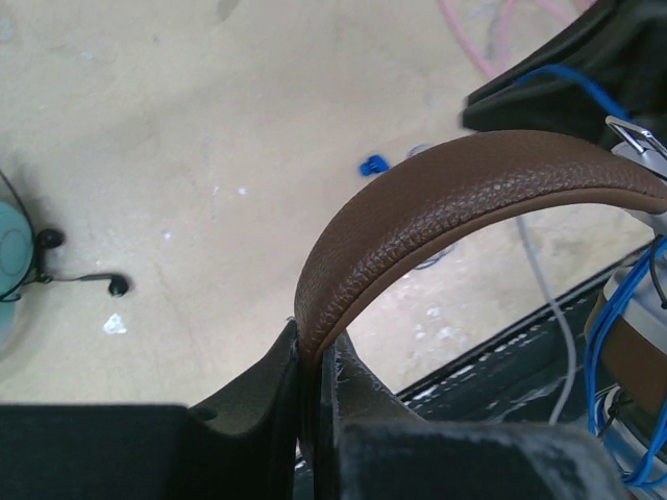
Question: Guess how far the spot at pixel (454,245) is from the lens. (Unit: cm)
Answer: 42.4cm

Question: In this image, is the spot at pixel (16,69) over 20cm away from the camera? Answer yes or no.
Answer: Yes

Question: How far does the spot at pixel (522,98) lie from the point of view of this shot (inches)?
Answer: 8.8in

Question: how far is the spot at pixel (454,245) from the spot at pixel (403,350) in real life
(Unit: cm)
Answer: 11.1cm

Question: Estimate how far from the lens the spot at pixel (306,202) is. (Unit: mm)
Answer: 393mm

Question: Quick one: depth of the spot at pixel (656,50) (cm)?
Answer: 16.3cm

